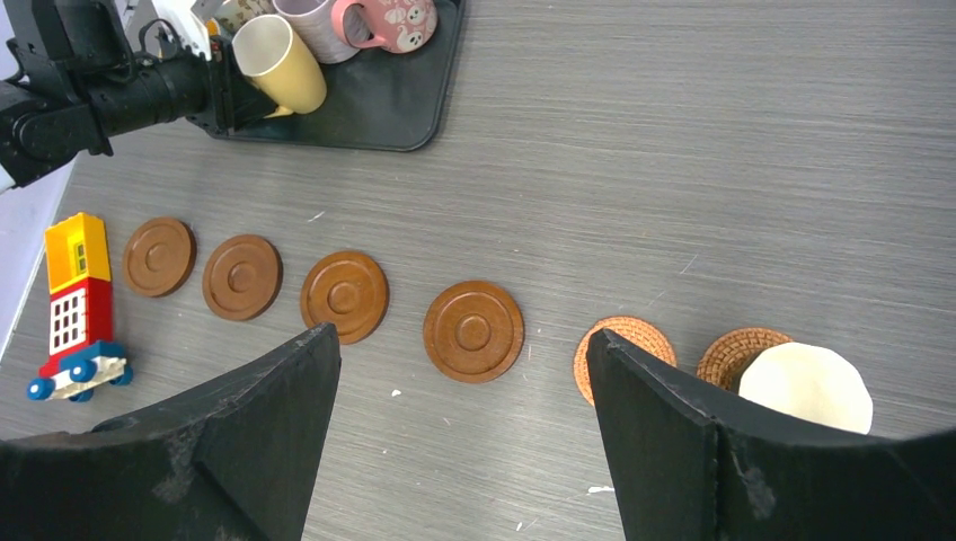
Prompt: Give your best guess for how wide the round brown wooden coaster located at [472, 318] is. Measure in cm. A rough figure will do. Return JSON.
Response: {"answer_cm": 11}

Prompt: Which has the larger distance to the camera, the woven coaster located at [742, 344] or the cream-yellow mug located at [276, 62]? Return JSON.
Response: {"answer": "cream-yellow mug"}

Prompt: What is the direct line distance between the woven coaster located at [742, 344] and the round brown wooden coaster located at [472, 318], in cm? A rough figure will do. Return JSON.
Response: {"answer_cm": 27}

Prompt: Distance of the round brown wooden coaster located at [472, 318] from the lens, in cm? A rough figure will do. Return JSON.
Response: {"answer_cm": 53}

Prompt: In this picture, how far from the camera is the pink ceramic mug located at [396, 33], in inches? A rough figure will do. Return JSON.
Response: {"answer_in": 23}

